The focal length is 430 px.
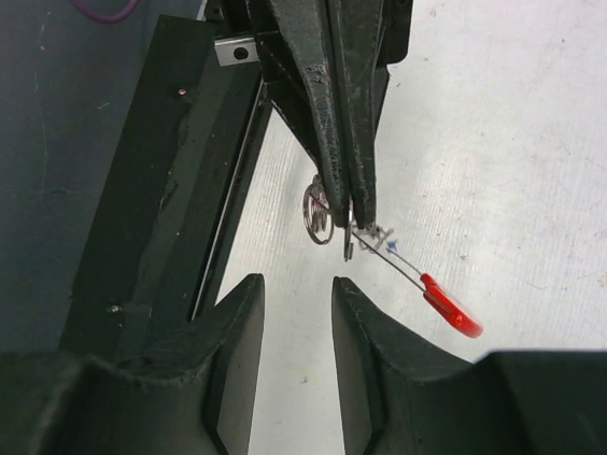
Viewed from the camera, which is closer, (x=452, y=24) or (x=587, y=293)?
(x=587, y=293)

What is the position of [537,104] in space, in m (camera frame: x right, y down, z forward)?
(0.230, -0.120, 0.413)

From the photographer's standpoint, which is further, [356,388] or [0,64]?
[0,64]

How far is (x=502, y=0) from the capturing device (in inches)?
17.12

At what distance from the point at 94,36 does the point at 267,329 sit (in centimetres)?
39.5

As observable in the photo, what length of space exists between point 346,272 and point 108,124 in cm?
31.1

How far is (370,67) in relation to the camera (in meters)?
0.12

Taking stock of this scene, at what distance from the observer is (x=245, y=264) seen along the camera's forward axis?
1.405 ft

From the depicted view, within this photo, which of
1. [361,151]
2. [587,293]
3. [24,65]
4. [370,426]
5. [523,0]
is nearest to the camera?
[370,426]

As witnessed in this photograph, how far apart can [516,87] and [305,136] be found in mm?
352

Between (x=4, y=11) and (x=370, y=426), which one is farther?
(x=4, y=11)

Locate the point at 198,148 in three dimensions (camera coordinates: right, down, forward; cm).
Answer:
(-11.2, -8.4, 45.5)

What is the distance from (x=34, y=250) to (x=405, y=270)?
1.302ft

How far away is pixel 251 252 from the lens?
1.408 ft

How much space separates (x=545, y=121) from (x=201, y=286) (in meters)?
0.38

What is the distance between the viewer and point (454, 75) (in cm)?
42.9

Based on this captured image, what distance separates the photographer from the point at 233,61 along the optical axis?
0.580ft

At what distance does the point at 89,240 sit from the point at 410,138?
35.4 centimetres

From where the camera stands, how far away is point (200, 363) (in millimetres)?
73

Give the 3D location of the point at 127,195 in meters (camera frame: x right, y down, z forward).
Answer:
(-0.190, -0.035, 0.457)

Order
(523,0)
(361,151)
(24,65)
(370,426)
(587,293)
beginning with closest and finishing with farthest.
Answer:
(370,426)
(361,151)
(587,293)
(523,0)
(24,65)

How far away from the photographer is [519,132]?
0.41 metres

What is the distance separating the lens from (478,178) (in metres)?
0.41
